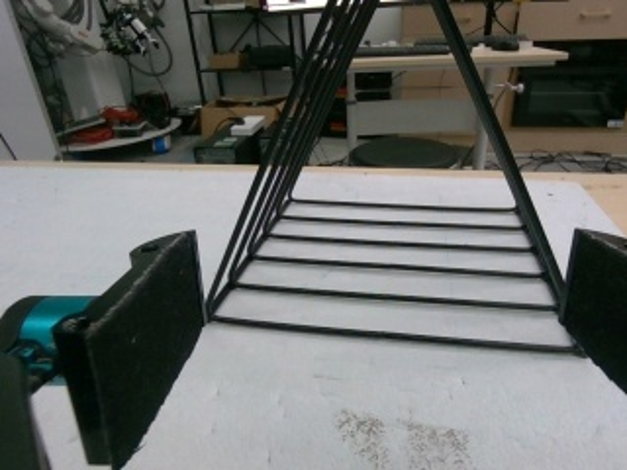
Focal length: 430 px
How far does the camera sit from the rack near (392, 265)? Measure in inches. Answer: Approximately 10.6in
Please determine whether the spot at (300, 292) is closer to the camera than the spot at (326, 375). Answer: Nope
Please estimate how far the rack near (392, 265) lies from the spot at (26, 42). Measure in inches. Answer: Approximately 115.3in
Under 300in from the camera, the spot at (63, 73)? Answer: Yep
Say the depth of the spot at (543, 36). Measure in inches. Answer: Approximately 82.7in
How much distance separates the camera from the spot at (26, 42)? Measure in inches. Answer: Approximately 96.0in
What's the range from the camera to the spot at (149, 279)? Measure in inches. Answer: Approximately 3.1in
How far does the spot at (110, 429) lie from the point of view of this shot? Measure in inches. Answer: Approximately 2.6in
